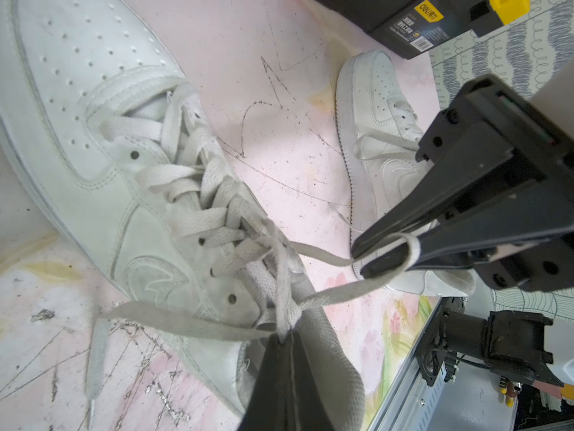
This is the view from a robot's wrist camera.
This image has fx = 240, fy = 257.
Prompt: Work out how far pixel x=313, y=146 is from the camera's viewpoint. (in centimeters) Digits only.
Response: 28.2

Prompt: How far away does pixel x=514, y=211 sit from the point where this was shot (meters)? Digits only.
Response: 0.101

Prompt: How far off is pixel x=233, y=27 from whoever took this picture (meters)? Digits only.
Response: 0.222

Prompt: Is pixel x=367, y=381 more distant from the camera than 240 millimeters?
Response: Yes

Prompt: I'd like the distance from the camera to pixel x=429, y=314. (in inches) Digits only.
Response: 17.6

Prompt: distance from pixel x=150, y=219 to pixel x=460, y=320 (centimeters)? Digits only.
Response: 50.5

